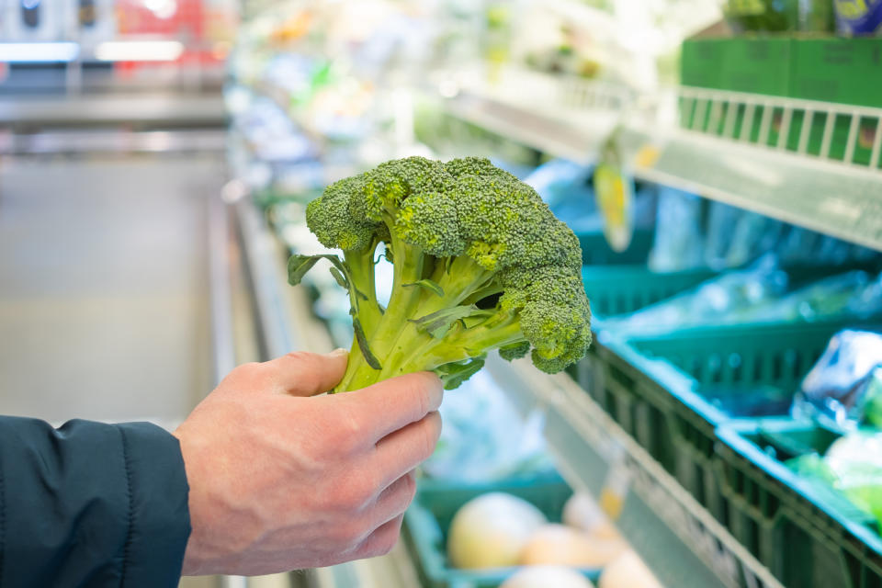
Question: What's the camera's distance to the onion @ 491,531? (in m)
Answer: 1.27 m

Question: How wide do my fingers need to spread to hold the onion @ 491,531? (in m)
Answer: 0.10 m

